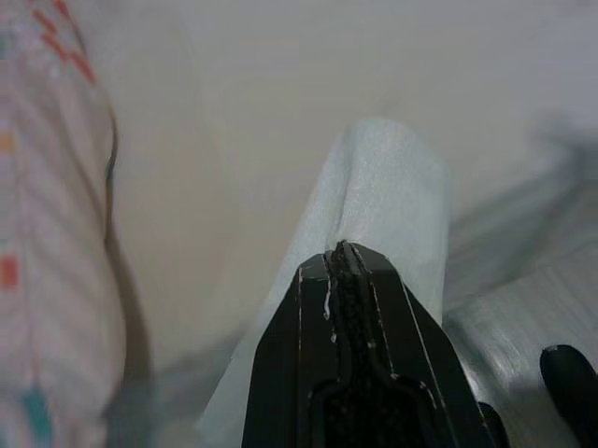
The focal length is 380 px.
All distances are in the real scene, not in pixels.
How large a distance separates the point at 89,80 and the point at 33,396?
0.838 feet

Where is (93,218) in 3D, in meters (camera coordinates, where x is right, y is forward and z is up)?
(-0.133, 0.244, 0.003)

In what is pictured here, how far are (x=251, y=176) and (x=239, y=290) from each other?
0.09 meters

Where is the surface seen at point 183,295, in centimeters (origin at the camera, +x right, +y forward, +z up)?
(-8.5, 27.6, -5.2)

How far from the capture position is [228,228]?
29.0 centimetres

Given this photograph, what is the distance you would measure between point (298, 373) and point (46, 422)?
0.581 feet

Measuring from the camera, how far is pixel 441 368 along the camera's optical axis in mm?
62

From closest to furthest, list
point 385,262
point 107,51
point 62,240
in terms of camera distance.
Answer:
point 385,262
point 62,240
point 107,51

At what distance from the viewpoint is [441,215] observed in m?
0.13

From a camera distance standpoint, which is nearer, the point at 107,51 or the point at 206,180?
the point at 206,180

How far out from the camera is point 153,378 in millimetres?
259

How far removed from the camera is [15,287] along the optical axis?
0.598ft

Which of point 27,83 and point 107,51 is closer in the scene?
point 27,83

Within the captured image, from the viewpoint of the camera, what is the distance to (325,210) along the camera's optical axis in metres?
0.12

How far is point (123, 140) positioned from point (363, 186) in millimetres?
289

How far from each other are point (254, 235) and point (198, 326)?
75 millimetres

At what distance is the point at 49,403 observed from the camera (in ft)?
0.57

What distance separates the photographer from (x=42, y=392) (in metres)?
0.17

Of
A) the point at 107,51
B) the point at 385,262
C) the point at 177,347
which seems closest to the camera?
the point at 385,262

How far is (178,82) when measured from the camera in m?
0.35

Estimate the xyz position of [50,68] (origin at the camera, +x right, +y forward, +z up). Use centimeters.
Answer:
(-18.5, 28.0, 11.4)

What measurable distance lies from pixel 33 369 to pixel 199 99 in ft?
0.81

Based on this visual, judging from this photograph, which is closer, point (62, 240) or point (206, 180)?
point (62, 240)
